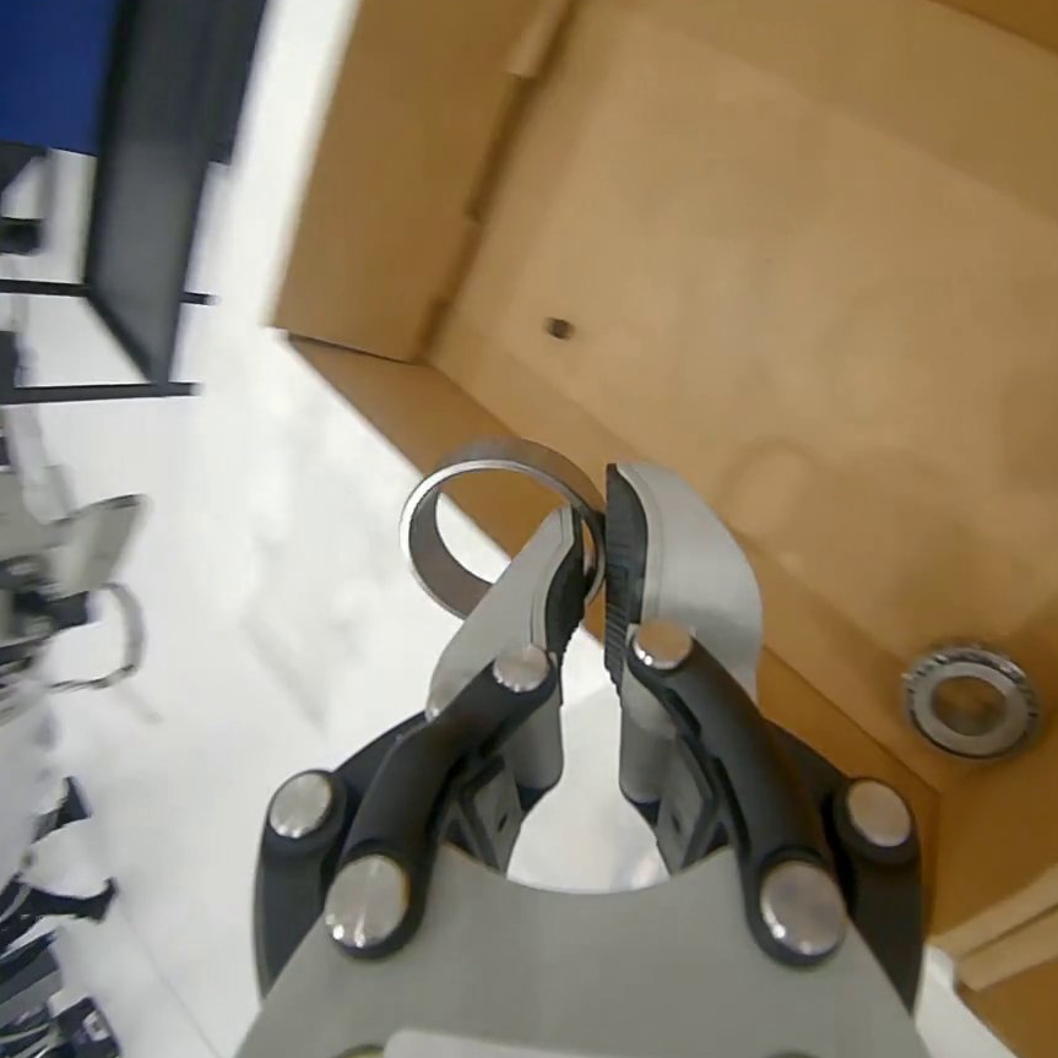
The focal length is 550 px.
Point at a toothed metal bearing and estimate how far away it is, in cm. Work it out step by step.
Pixel: (971, 698)
Edges: (971, 646), (971, 759)
Apparent span = 759 − 646 = 113 px
True span ≈ 3.7 cm
Depth = focal length × true span ÷ apparent span = 550 × 3.7 ÷ 113 = 18.0 cm
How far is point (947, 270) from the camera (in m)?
0.17
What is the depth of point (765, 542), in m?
0.22
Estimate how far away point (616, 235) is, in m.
0.22
